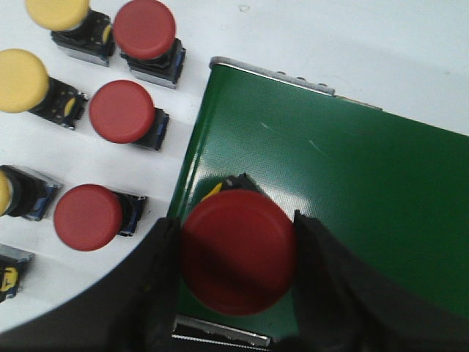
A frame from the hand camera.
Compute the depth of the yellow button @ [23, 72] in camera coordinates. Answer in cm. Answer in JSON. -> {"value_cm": 21.1}
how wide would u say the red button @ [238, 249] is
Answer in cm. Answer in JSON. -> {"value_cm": 3.6}
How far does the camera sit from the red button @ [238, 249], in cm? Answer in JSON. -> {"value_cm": 11.1}
